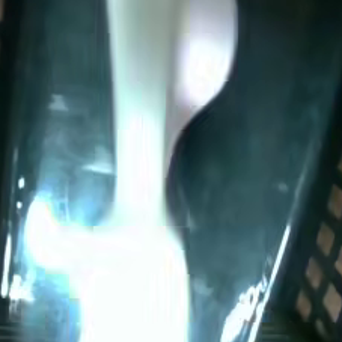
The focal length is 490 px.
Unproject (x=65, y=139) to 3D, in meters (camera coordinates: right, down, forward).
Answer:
(-0.035, -0.011, 0.161)

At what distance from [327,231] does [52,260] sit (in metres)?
0.09

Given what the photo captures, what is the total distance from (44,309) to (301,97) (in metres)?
0.12

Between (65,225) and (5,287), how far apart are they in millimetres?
35

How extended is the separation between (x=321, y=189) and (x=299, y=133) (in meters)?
0.02

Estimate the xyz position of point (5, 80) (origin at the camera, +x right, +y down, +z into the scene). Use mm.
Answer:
(-51, -28, 146)

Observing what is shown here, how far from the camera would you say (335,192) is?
0.15 metres

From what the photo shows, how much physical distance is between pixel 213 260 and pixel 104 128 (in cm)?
6.0

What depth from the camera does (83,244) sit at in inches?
6.80

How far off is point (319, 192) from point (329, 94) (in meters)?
0.03

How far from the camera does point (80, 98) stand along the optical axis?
0.16 metres

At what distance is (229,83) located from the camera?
155mm

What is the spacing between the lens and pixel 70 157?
16.3 cm

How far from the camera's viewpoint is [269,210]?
0.17 meters

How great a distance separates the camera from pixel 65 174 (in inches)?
6.49

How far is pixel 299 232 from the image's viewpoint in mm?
170

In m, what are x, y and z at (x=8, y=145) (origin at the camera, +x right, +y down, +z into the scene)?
(-0.054, -0.009, 0.159)

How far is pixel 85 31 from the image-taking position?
15.1 centimetres
